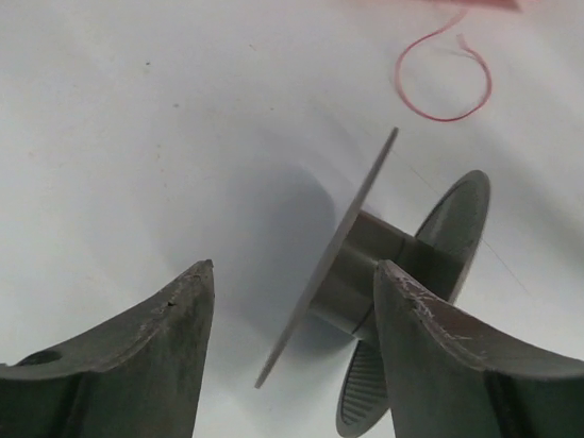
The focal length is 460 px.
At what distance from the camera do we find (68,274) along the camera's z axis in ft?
1.334

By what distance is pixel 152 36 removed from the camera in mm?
485

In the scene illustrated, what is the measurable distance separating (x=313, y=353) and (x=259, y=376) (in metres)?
0.050

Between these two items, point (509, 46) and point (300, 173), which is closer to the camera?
point (300, 173)

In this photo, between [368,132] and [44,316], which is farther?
[368,132]

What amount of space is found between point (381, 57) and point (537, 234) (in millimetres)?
244

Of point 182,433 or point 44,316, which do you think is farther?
point 44,316

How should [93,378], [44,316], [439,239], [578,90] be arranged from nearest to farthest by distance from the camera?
[93,378] → [439,239] → [44,316] → [578,90]

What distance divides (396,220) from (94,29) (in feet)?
1.225

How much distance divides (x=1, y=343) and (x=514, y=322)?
0.450m

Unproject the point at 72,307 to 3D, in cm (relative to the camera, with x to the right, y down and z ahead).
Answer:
(-18.9, 7.7, 39.8)

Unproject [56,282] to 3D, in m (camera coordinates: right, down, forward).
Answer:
(-0.206, 0.055, 0.404)

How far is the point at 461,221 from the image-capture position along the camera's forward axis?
269mm

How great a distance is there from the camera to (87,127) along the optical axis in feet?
1.473

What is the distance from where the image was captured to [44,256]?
41.0 cm

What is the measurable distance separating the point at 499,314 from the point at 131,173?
0.369 m

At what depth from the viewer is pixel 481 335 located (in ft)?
0.282

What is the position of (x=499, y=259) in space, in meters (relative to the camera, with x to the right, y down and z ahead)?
(0.199, 0.039, 0.435)

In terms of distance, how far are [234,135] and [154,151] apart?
0.079 metres

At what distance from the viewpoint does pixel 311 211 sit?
438mm

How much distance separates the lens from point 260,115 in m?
0.464

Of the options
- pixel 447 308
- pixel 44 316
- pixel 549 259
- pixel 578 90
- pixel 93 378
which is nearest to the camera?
pixel 93 378

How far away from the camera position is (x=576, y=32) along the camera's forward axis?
0.522m
